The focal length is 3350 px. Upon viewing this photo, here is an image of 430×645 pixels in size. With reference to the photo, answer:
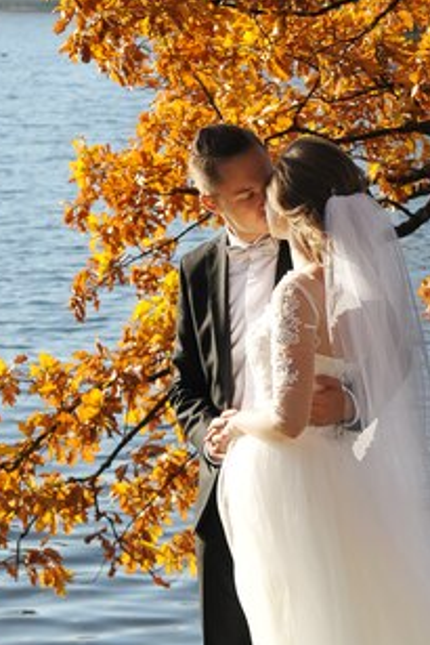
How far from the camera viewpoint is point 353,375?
36.2ft

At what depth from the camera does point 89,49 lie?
47.8 ft

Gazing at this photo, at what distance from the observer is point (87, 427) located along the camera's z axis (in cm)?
1580

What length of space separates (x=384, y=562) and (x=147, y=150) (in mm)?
5507

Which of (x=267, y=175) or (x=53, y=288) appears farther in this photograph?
(x=53, y=288)

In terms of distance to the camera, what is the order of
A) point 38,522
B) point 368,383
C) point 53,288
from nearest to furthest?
1. point 368,383
2. point 38,522
3. point 53,288

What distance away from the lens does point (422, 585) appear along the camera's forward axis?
11.0 m

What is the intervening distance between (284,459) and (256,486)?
0.14 meters

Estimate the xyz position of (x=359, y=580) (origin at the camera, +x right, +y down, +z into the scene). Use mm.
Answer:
(477, 851, 11022)

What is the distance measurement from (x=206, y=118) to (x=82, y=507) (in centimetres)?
208

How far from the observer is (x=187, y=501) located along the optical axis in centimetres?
1745

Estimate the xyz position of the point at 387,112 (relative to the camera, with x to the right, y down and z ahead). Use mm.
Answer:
(843, -1027, 16427)

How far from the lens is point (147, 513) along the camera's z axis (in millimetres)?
17045

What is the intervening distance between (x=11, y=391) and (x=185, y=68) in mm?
1883

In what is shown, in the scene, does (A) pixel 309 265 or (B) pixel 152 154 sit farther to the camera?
(B) pixel 152 154

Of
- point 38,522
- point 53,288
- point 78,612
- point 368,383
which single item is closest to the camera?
point 368,383

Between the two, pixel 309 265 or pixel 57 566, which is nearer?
pixel 309 265

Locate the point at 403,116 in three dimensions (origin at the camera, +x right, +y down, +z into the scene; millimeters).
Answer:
(905, -986, 16083)

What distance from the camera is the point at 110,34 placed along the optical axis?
14433 millimetres

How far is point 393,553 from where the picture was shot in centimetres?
1102

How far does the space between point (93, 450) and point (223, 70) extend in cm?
193

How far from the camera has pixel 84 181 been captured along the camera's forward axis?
16.2m

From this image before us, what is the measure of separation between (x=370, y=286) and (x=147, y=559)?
5.85 m
